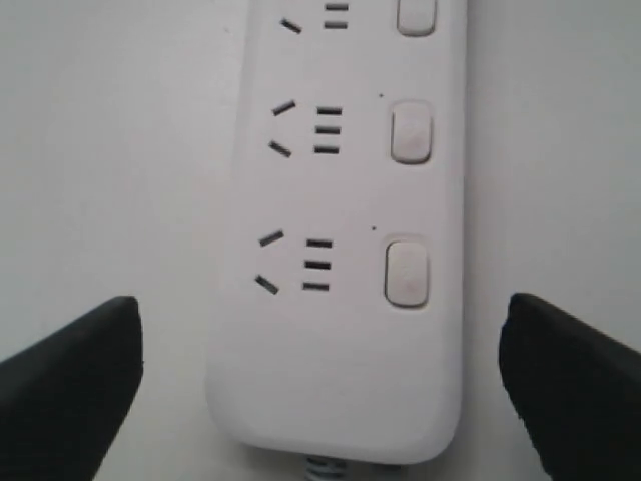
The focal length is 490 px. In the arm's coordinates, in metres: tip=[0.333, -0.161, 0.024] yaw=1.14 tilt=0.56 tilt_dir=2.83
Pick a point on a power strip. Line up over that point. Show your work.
Power strip: at (341, 332)
Spot straight below the gripper: (328, 345)
Gap right in the picture ≈ 0.003 m
Gap up in the picture ≈ 0.003 m
Picture right, in the arm's axes = (cos(yaw), sin(yaw)) = (cos(1.14), sin(1.14)) = (0.418, 0.909)
Picture up, in the arm's axes = (-sin(yaw), cos(yaw)) = (-0.909, 0.418)
Move = gap right * picture right + gap up * picture up = 0.003 * (0.418, 0.909) + 0.003 * (-0.909, 0.418) = (-0.001, 0.004) m
New position = tip + move = (0.333, -0.161) + (-0.001, 0.004) = (0.332, -0.157) m
Length of the move = sqrt((-0.001)^2 + 0.004^2) = 0.004 m
Already lined up (within 0.02 m)? 0.004 < 0.02, so yes
